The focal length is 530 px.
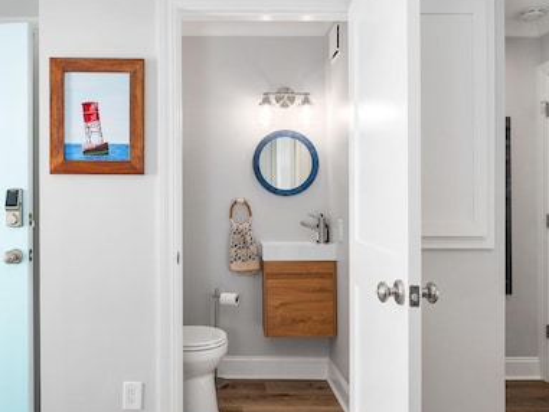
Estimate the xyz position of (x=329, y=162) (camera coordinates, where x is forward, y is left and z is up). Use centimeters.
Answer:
(353, -36, 29)

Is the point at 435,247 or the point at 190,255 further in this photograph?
the point at 190,255

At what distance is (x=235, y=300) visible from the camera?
3267mm

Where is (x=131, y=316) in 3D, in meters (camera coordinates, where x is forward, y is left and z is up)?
(2.30, 0.62, -0.48)

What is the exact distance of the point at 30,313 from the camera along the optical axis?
93.2 inches

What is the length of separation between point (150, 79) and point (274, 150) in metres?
1.39

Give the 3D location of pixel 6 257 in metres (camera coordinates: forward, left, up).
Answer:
(2.33, 1.18, -0.22)

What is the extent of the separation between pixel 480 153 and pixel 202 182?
189 cm

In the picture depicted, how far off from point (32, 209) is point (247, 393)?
1.67 meters

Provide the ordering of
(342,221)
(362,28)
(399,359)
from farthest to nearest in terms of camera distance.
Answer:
(342,221)
(362,28)
(399,359)

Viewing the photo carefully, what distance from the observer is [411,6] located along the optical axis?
4.56 feet

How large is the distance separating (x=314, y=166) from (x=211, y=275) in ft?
3.32

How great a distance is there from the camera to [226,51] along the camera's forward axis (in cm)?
355

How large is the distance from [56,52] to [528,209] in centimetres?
294

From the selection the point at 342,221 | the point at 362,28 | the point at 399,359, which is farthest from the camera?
the point at 342,221

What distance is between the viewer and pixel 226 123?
3568 mm

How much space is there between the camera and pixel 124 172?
2.26 metres

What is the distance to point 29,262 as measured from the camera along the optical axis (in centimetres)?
237

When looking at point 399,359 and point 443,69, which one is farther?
point 443,69

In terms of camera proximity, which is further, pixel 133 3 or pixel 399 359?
pixel 133 3

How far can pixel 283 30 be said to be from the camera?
11.5 feet

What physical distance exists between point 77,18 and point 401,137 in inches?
61.9

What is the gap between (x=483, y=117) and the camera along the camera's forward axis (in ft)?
7.41
